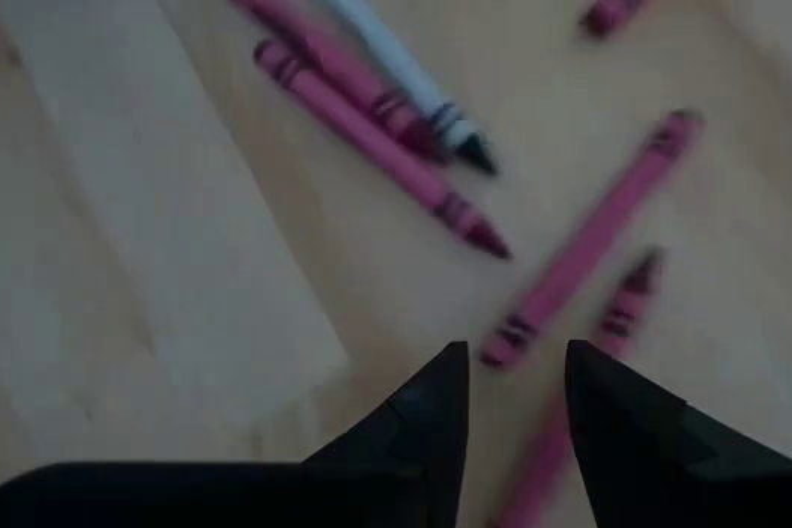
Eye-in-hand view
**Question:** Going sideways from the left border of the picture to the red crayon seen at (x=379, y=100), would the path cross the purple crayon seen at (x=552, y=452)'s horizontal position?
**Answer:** no

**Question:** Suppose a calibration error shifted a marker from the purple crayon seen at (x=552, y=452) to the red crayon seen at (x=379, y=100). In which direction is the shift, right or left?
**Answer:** left

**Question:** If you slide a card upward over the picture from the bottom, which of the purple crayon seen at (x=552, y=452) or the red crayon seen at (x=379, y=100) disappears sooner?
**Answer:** the purple crayon

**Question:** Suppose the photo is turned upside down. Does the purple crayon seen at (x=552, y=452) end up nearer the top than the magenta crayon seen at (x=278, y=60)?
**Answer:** yes

